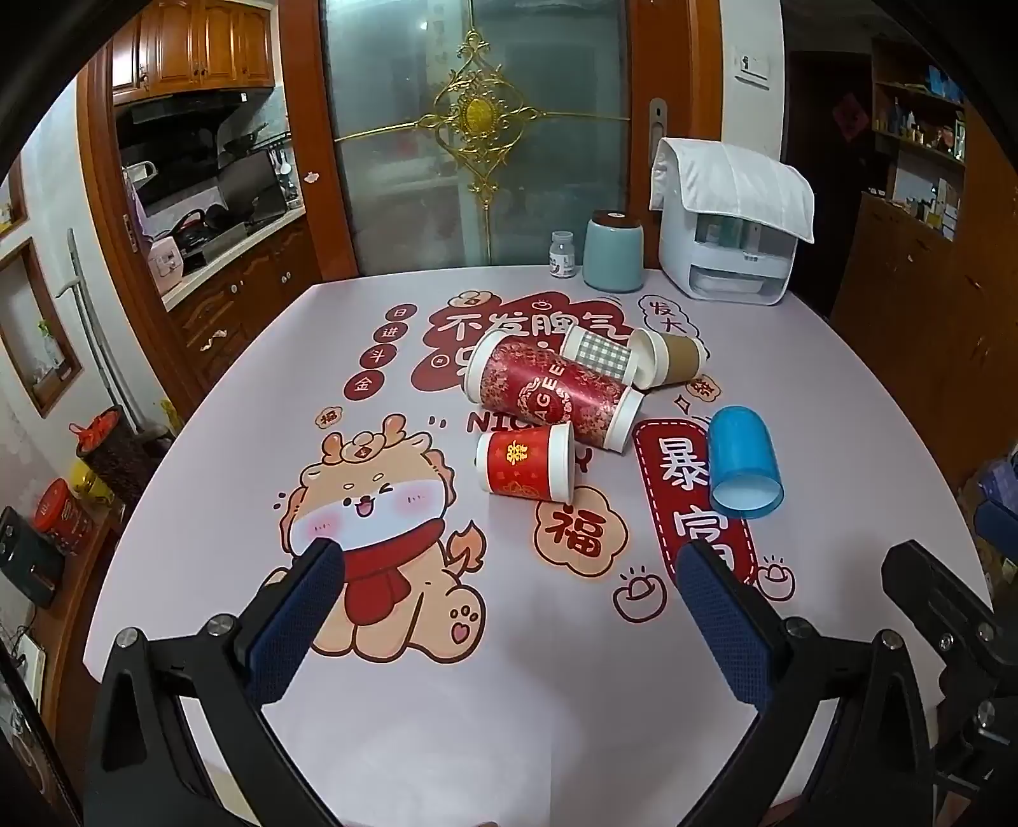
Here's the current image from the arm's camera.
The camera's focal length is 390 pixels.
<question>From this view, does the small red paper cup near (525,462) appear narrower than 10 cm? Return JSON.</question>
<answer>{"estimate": true}</answer>
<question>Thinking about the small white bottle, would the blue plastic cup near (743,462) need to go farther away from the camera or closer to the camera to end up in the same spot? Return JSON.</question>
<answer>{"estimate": "farther"}</answer>
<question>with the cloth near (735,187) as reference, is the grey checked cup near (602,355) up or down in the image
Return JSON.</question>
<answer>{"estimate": "down"}</answer>
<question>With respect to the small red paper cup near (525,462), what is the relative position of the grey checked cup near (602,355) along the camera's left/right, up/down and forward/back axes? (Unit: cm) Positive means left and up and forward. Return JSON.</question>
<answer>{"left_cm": -9, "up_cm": 11, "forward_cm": 10}</answer>
